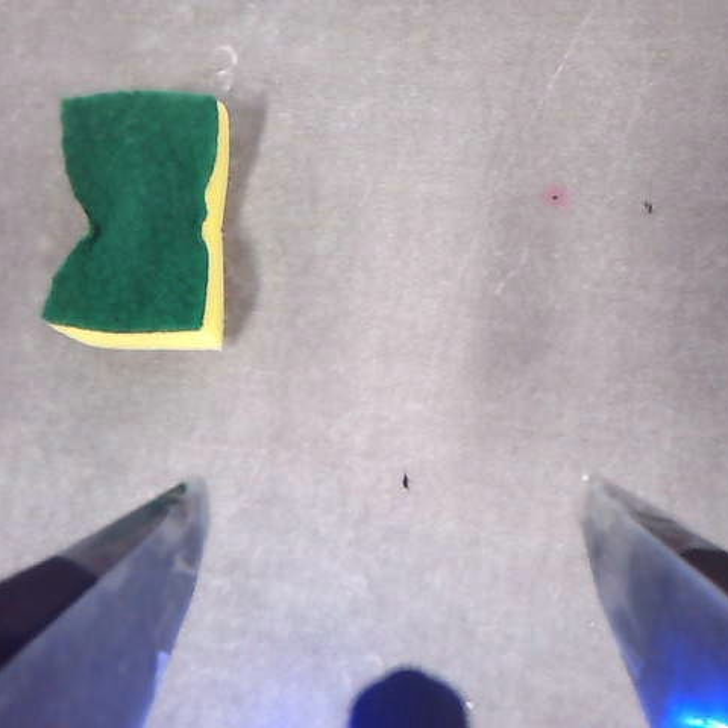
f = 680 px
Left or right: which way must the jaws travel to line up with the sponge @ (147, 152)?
Left
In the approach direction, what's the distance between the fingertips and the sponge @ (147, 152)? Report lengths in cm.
17.9 cm
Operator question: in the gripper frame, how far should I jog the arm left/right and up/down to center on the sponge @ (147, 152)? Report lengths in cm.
Left: 10.2 cm, up: 5.1 cm
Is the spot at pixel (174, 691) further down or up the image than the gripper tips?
Down
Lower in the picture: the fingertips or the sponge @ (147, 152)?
The fingertips
